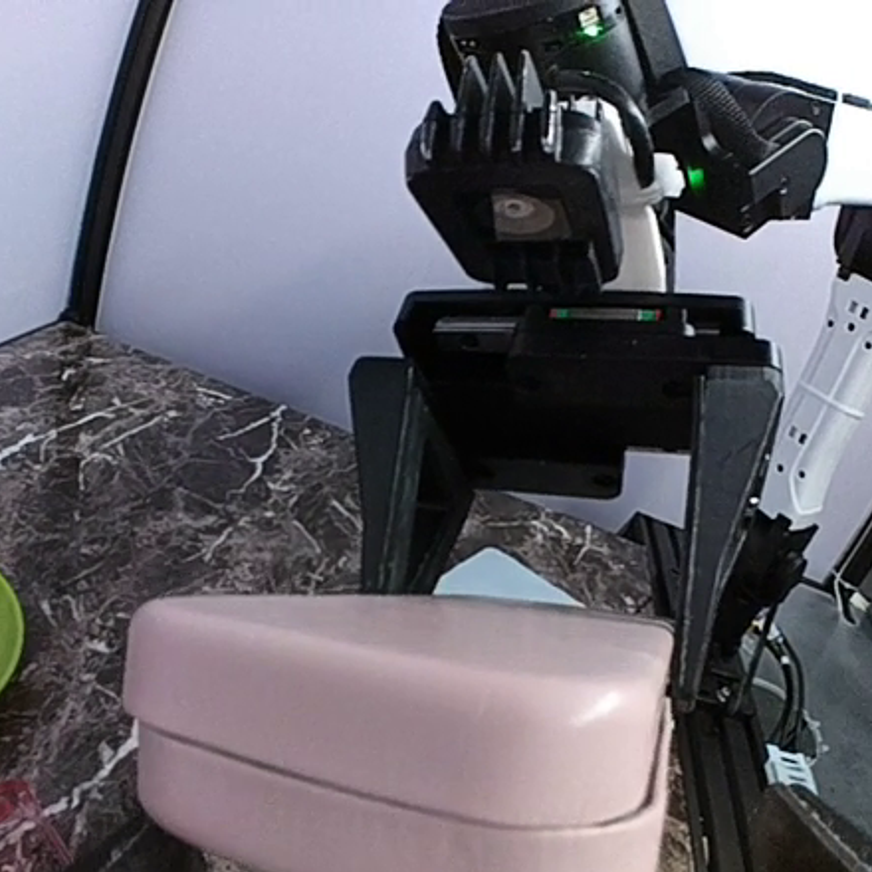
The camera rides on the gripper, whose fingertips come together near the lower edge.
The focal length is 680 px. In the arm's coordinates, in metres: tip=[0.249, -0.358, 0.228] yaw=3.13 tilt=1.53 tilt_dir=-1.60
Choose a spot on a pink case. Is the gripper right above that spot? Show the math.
Pink case: at (435, 762)
Spot straight below the gripper: below the image
Error right in the image: about -0.018 m
Error up in the image: about -0.017 m (as if seen from straight overhead; perspective puts the point's pixel above the landing spot)
Image right, in the arm's axes = (cos(yaw), sin(yaw)) = (cos(3.13), sin(3.13)) = (-1.000, 0.012)
Image up, in the arm's axes = (-sin(yaw), cos(yaw)) = (-0.012, -1.000)
Move = error right * image right + error up * image up = -0.018 * (-1.000, 0.012) + (-0.017) * (-0.012, -1.000) = (0.018, 0.017) m
New position = tip + move = (0.249, -0.358) + (0.018, 0.017) = (0.267, -0.341) m
Length of the move = sqrt(0.018^2 + 0.017^2) = 0.025 m
Lined up (within 0.02 m)? 0.025 >= 0.02, so no
